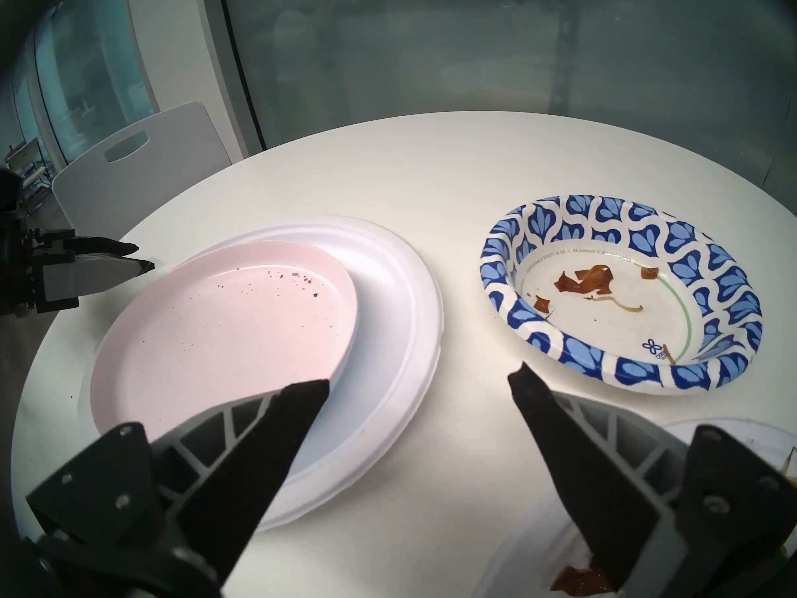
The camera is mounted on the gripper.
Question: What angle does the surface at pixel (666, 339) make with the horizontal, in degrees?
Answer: 6

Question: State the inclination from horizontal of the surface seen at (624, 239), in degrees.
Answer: 63

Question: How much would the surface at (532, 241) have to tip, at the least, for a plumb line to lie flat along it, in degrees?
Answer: 27

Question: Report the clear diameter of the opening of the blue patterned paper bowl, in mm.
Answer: 165

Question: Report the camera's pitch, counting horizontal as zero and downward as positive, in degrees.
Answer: 45

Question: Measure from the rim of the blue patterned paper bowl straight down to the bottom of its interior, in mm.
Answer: 45

